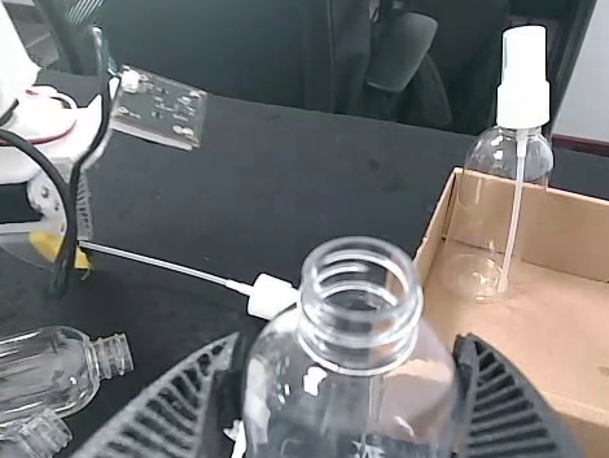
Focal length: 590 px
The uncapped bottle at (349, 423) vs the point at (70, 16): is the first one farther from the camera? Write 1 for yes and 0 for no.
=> 0
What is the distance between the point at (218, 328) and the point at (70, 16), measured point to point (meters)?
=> About 0.568 m
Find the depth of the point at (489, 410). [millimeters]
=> About 101 mm
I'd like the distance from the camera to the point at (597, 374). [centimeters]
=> About 30.0 cm
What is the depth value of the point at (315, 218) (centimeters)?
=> About 39.3 cm
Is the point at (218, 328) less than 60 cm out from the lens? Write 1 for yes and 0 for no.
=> 1
